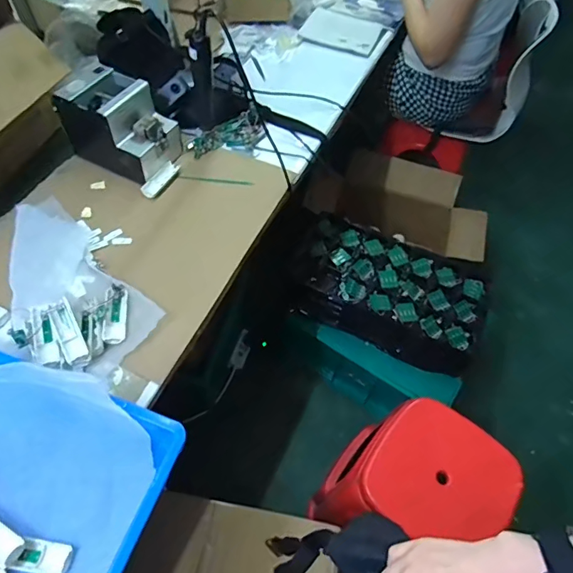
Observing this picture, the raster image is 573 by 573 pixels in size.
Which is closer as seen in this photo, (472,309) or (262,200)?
(262,200)

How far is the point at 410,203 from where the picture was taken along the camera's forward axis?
5.332ft

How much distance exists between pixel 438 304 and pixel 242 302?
1.969 feet

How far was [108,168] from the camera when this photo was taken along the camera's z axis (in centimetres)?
91.3

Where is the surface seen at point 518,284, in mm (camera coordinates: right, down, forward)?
(829, -8, 1623)

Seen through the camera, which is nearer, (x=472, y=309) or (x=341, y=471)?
(x=341, y=471)

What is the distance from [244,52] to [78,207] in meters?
0.625

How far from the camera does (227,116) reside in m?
1.025

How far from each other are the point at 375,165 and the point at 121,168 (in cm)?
95.8

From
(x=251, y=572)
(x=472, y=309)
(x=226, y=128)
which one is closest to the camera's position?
(x=251, y=572)

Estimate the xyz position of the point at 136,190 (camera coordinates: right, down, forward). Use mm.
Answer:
(-295, -188, 890)

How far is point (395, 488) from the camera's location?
0.892 metres

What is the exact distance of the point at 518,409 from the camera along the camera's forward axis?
55.41 inches

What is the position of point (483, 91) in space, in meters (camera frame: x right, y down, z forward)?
(0.603, -0.598, 1.388)

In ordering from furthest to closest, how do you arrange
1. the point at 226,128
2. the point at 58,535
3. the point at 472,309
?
the point at 472,309 → the point at 226,128 → the point at 58,535

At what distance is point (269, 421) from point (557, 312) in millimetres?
1072

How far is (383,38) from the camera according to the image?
4.037 ft

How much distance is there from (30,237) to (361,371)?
90.2 centimetres

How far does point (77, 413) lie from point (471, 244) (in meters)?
1.254

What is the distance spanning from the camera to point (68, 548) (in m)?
0.552

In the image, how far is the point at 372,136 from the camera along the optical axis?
1536 mm

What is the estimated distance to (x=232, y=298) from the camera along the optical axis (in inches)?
57.48

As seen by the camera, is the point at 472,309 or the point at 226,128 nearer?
the point at 226,128
